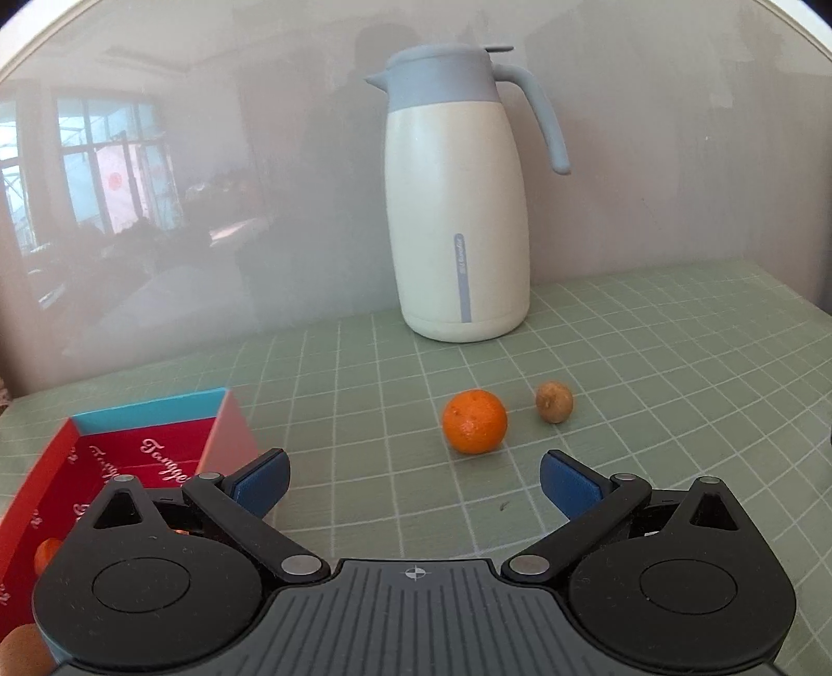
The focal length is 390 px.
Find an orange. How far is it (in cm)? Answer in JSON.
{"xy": [475, 421], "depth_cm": 21.1}
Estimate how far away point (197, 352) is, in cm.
40.1
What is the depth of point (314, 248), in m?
0.402
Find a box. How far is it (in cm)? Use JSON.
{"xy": [169, 440], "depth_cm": 23.5}
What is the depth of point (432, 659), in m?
0.041
